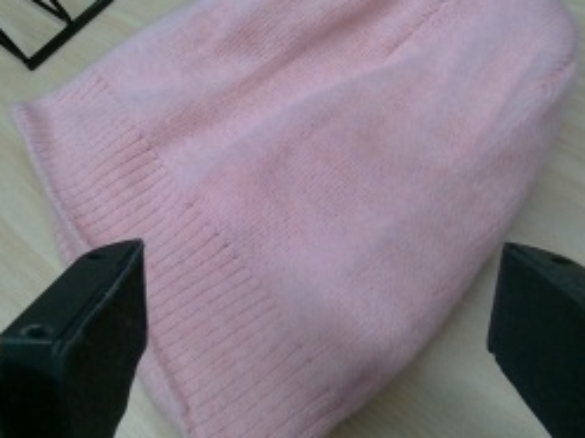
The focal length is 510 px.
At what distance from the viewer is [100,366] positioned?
0.238 feet

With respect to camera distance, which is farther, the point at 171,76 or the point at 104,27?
the point at 104,27

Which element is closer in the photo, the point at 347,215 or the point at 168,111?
the point at 347,215

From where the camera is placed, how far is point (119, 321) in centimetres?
7.9

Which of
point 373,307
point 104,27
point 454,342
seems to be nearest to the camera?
point 373,307

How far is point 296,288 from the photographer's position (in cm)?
16.6

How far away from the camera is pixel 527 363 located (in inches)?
3.44

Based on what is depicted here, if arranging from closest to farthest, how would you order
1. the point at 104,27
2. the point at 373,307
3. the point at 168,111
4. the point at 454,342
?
the point at 373,307 < the point at 454,342 < the point at 168,111 < the point at 104,27

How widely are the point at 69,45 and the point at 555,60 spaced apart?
0.238 meters

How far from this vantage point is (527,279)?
8.8 centimetres

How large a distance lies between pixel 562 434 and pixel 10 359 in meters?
0.080

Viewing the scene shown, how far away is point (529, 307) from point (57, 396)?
7.4 cm

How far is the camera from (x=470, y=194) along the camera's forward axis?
0.158 metres

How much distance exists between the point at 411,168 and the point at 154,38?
123mm

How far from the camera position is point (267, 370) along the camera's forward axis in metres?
0.152

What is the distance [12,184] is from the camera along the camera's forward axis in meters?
0.239

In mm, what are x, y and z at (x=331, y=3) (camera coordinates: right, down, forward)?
(15, -84, 204)

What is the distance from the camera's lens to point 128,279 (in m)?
0.085

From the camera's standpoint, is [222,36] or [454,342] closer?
[454,342]

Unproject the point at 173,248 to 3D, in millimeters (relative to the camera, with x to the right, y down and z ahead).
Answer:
(-43, 11, 183)

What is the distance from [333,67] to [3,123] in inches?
6.87

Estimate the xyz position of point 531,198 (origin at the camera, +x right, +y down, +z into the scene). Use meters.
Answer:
(0.088, -0.007, 0.193)

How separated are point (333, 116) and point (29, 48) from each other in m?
0.196
